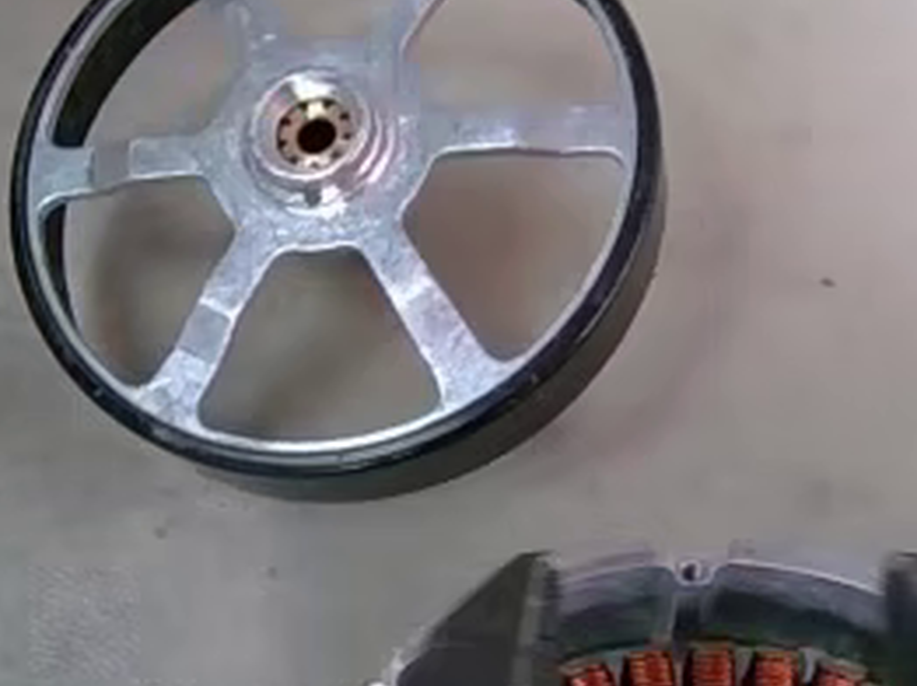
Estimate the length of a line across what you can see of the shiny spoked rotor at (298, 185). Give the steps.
Actual size ~ 8.0 cm
Opposite edges: (15, 185), (659, 185)
Size in the image = 659 - 15 = 644 px
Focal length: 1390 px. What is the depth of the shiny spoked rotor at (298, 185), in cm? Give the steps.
Distance = focal length * actual size / size in the image = 1390 * 8.0 / 644 = 17.3 cm
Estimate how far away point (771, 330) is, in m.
0.186
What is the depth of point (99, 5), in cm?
17.7
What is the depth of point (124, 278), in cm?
19.0
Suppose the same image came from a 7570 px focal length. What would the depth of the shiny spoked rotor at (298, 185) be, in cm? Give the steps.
Distance = focal length * actual size / size in the image = 7570 * 8.0 / 644 = 94.0 cm
